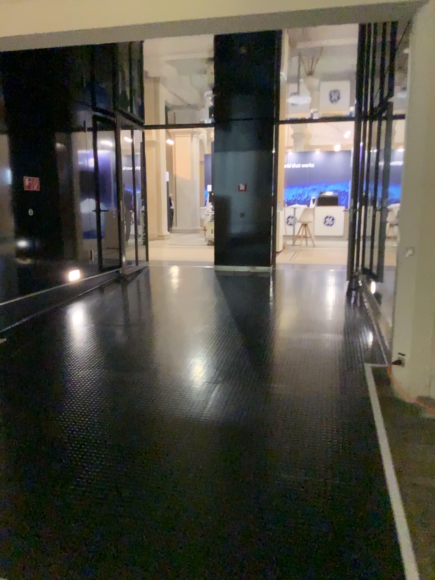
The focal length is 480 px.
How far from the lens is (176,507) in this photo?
7.77 ft

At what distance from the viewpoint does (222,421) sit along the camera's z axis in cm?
323

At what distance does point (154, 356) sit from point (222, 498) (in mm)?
2134

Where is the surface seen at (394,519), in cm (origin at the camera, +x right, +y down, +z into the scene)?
(86, 114, 231)

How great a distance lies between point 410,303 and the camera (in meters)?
3.81

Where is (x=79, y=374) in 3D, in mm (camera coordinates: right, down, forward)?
(-1165, 765, 4047)

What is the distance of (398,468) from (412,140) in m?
2.40

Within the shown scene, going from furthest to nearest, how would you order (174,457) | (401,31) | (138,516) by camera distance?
(401,31), (174,457), (138,516)

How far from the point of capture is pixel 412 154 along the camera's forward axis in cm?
371

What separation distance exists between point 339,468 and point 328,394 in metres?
0.98

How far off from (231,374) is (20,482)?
1.90m

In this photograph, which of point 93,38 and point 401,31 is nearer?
point 401,31

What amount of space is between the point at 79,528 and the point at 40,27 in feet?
12.8

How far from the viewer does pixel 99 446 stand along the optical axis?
9.66 feet

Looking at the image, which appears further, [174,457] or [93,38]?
[93,38]

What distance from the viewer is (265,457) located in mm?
2785

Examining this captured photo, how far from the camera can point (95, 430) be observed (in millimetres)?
3104

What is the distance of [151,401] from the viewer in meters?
3.56

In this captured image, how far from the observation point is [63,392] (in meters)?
3.70

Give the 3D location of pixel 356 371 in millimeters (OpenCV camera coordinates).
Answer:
(1172, 741, 4020)

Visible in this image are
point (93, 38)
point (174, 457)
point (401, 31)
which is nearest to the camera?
point (174, 457)

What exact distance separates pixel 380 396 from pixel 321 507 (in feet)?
5.53

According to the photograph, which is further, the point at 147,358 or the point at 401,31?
the point at 147,358
